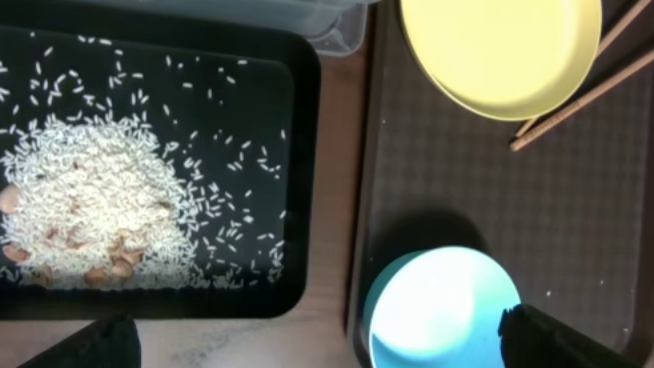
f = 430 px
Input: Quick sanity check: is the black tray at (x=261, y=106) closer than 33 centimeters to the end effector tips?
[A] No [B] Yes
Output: B
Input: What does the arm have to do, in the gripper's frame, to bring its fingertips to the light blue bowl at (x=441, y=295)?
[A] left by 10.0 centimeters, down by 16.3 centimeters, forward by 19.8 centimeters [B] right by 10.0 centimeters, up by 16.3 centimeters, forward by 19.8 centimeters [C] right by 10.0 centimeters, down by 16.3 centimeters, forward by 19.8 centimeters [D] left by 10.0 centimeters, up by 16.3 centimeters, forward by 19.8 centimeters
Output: C
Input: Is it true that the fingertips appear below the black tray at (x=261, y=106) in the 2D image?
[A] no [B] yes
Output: B
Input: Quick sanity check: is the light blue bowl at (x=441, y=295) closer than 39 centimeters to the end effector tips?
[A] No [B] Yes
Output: B
